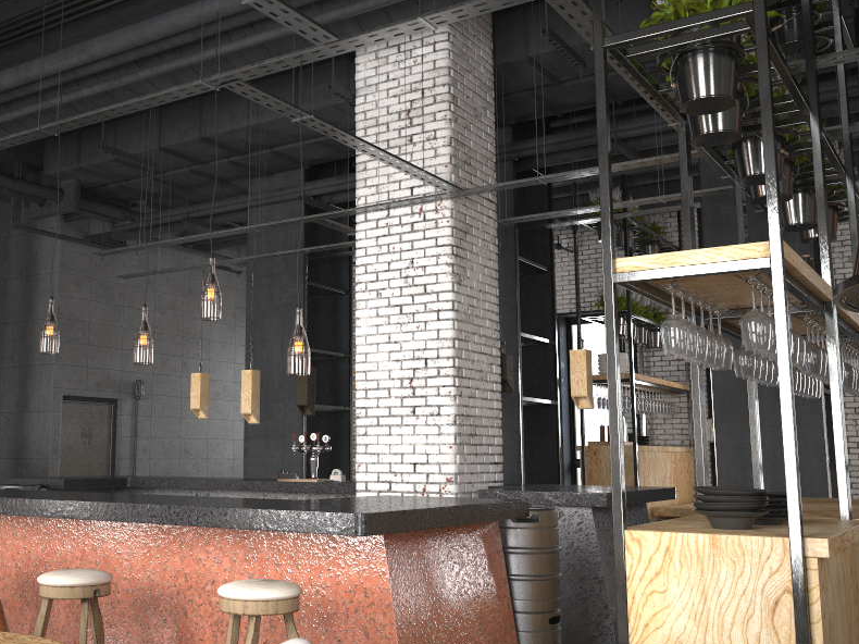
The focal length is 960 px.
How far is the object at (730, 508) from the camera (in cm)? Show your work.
Opposite edges: (693, 506), (766, 510)
True size ≈ 26.7 cm
Size in the image = √((766 − 693)² + (510 − 506)²) = 73 px
Depth = focal length × true size / size in the image = 960 × 26.7 / 73 = 351.1 cm
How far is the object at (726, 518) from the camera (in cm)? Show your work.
Opposite edges: (695, 512), (765, 512)
True size ≈ 25.6 cm
Size in the image = 765 − 695 = 70 px
Depth = focal length × true size / size in the image = 960 × 25.6 / 70 = 351.1 cm
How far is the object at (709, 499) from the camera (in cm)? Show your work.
Opposite edges: (695, 499), (767, 499)
True size ≈ 26.6 cm
Size in the image = 767 − 695 = 72 px
Depth = focal length × true size / size in the image = 960 × 26.6 / 72 = 354.7 cm
